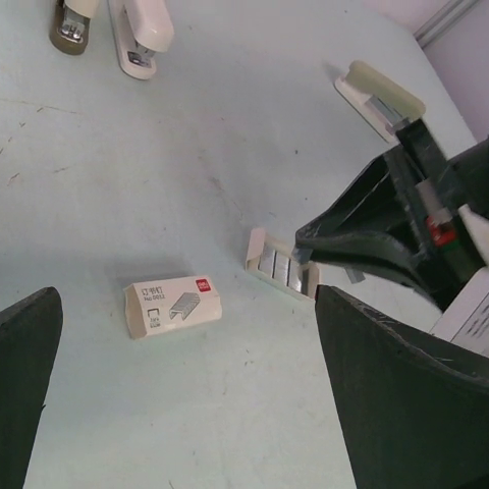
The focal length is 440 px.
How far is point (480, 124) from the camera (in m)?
0.773
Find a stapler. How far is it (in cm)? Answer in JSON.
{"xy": [144, 31], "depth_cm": 31.8}
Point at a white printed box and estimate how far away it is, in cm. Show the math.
Pixel: (176, 303)
Edge pixels: (126, 313), (216, 291)
Apparent size = √((216 - 126)² + (313 - 291)²) = 93 px
True size ≈ 5.6 cm
Depth = focal length × true size / apparent size = 440 × 5.6 / 93 = 26.5 cm
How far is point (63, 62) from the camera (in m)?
0.318
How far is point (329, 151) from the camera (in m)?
0.460
